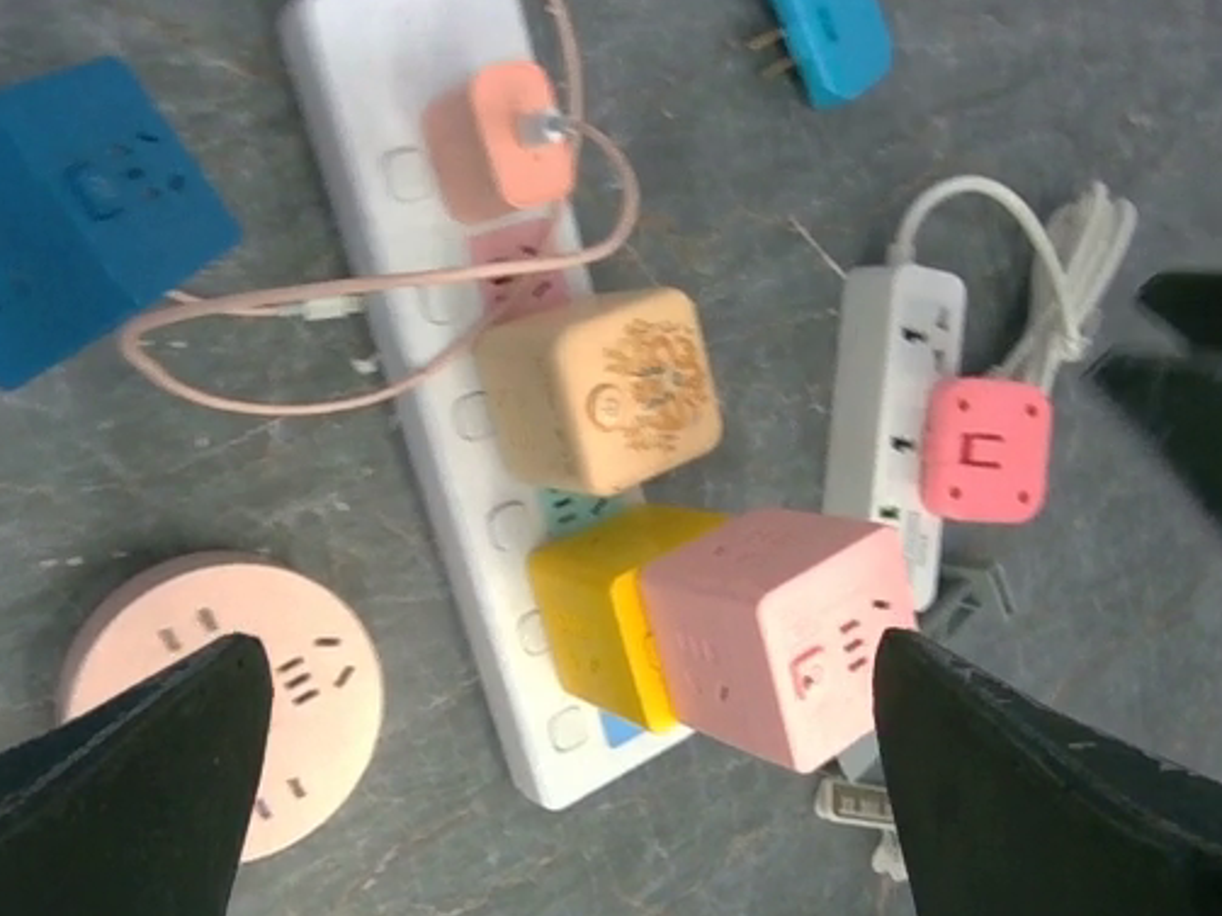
Need depth of the pink cube at pixel (773, 601) from the camera.
[1] 1323 mm
[2] 801 mm
[3] 294 mm
[4] 485 mm
Answer: 3
What does the pink cube at pixel (773, 601) measure across?
[1] 78 mm
[2] 41 mm
[3] 22 mm
Answer: 1
